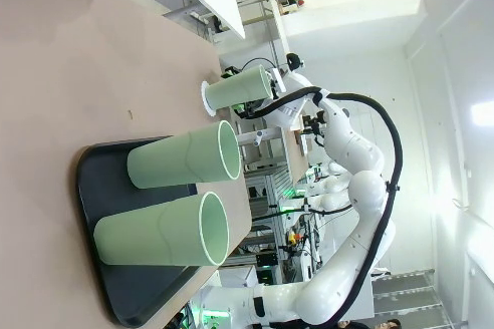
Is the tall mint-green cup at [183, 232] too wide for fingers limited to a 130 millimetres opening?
Nope
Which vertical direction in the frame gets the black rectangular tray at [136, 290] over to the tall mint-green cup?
Up
